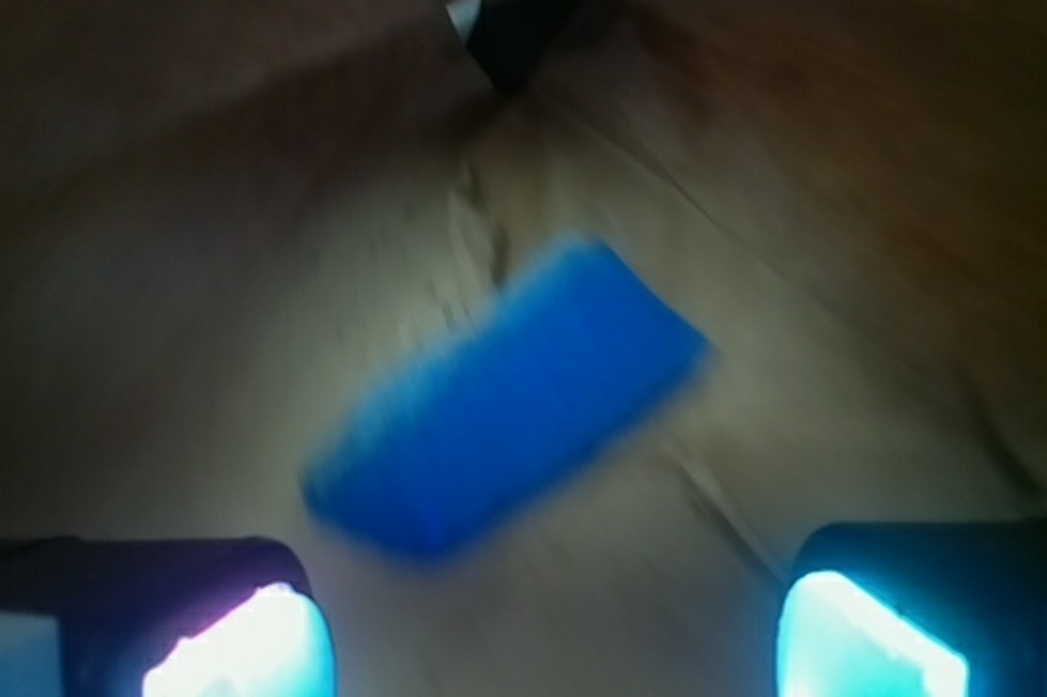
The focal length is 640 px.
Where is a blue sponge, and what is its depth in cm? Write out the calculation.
Pixel: (505, 409)
Edge pixels: (349, 532), (649, 290)
Size in pixels = sqrt((649 - 349)^2 + (532 - 290)^2) = 385 px
Physical size ≈ 6.6 cm
Distance from the camera = focal length * physical size / size in pixels = 640 * 6.6 / 385 = 11.0 cm
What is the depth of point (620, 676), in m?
0.127
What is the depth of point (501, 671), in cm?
12.7
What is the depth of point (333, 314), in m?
0.133
